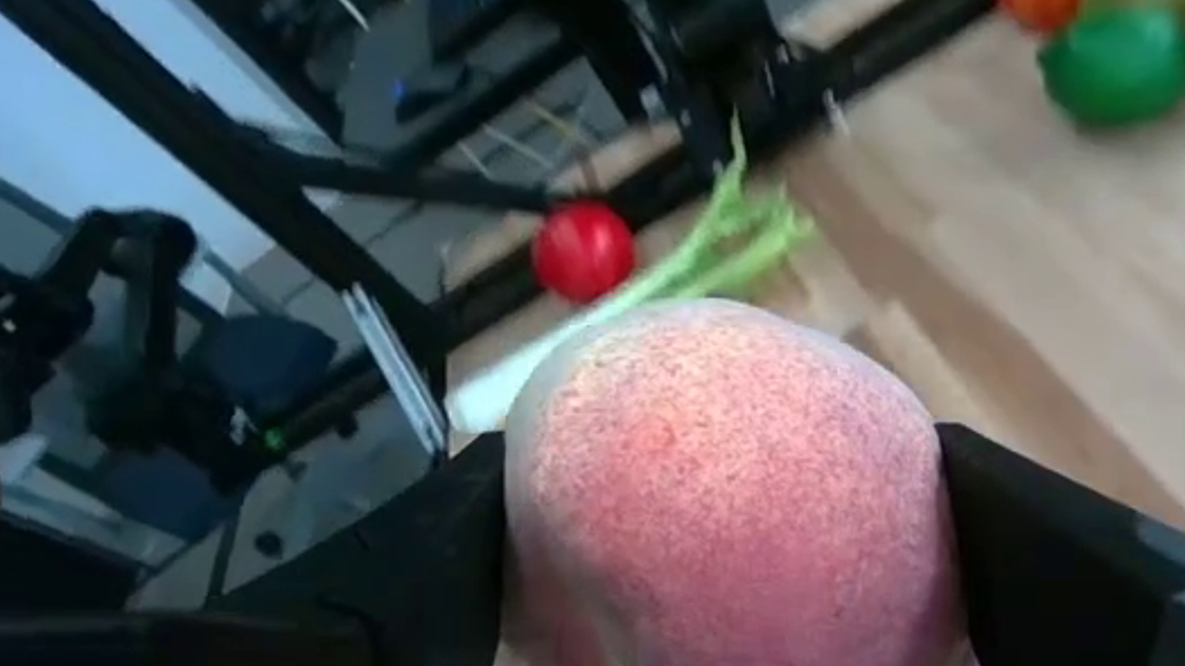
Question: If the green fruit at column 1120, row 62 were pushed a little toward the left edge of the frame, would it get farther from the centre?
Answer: No

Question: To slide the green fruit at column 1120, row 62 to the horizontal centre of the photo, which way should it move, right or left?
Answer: Left

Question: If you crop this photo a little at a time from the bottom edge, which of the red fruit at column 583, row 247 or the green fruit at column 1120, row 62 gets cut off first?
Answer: The red fruit

